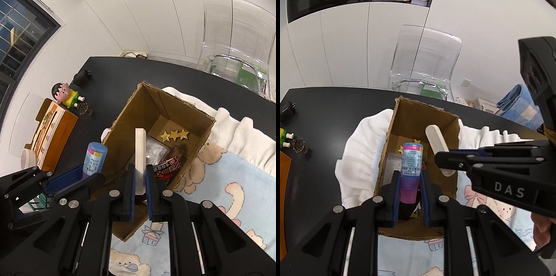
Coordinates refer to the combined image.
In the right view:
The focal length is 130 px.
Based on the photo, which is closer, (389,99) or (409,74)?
(389,99)

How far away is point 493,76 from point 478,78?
0.605ft

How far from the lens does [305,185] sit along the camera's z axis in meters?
0.213

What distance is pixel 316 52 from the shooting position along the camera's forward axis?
28.87 inches

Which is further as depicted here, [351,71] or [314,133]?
[351,71]

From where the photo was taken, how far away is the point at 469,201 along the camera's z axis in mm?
293

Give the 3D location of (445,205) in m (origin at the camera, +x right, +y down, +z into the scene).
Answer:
(0.017, 0.041, 0.070)

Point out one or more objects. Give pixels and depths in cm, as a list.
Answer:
- open cardboard box (424, 119): 23.6 cm
- black desk (322, 119): 30.2 cm

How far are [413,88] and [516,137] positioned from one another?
1.060 meters

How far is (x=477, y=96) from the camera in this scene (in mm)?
1358

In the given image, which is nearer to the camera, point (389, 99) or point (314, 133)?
point (314, 133)

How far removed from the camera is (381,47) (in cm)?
86.1

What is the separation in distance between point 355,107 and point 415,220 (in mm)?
335

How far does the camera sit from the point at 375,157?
0.283 metres

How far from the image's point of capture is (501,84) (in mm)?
1157

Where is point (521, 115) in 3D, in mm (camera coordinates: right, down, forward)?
(718, -160, 680)

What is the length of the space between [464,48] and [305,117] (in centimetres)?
116.1

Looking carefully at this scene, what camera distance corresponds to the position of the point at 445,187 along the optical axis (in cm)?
18.5
